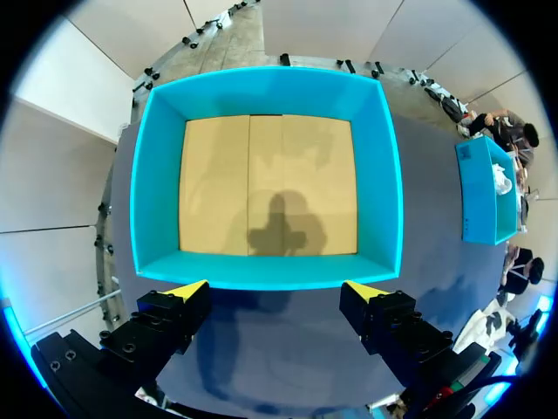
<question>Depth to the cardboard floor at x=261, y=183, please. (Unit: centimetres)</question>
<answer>34</answer>
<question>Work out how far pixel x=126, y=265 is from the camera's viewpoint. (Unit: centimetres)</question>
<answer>34</answer>
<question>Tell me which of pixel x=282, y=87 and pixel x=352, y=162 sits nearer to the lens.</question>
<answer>pixel x=282, y=87</answer>
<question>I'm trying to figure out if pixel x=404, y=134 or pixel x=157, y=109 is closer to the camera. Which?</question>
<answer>pixel x=157, y=109</answer>
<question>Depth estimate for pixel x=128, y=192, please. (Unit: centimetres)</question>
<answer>34</answer>
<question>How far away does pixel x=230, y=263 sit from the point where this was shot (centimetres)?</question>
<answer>29</answer>
